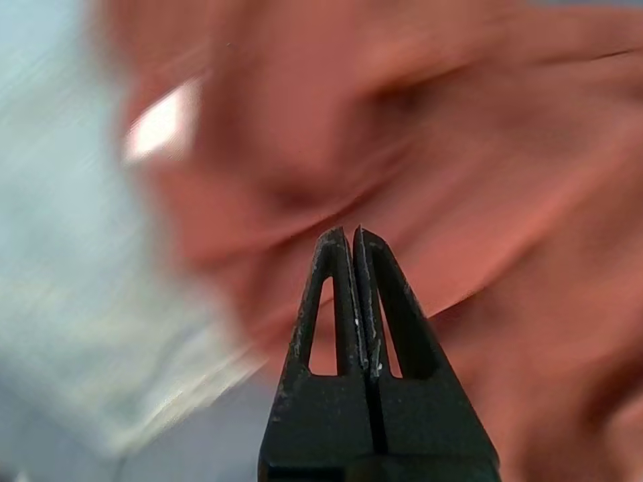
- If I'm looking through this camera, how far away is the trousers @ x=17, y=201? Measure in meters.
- 0.223 m.
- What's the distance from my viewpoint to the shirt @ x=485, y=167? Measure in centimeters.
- 20.8 cm.
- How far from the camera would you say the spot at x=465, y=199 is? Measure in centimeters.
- 20.8 cm.
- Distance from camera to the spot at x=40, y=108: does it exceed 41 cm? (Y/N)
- N.
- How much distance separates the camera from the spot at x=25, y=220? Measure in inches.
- 8.9 in.
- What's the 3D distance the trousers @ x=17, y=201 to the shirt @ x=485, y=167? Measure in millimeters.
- 239 mm.
